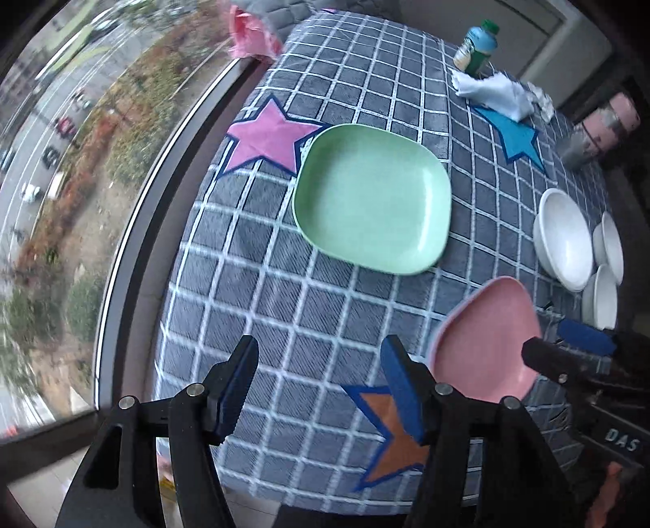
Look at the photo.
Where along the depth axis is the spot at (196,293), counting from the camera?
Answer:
194 mm
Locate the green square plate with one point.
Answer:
(372,199)
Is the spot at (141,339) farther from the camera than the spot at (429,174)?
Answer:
Yes
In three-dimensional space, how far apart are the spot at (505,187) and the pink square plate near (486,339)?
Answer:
181 mm
